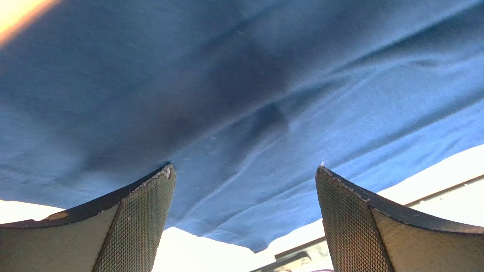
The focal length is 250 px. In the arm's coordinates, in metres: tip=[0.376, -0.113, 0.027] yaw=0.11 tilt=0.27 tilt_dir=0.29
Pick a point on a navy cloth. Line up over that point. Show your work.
Navy cloth: at (249, 90)
Where the gripper would land: (238, 150)
Error right in the picture ~ 0.006 m
Error up in the picture ~ 0.048 m
Picture right, in the arm's axes = (cos(yaw), sin(yaw)) = (cos(0.11), sin(0.11)) = (0.994, 0.110)
Picture up, in the arm's axes = (-sin(yaw), cos(yaw)) = (-0.110, 0.994)
Move = error right * picture right + error up * picture up = 0.006 * (0.994, 0.110) + 0.048 * (-0.110, 0.994) = (0.001, 0.048) m
New position = tip + move = (0.376, -0.113) + (0.001, 0.048) = (0.377, -0.065) m
Distance to move = sqrt(0.001**2 + 0.048**2) = 0.048 m
Lined up before moving (within 0.02 m)? 0.048 >= 0.02, so no
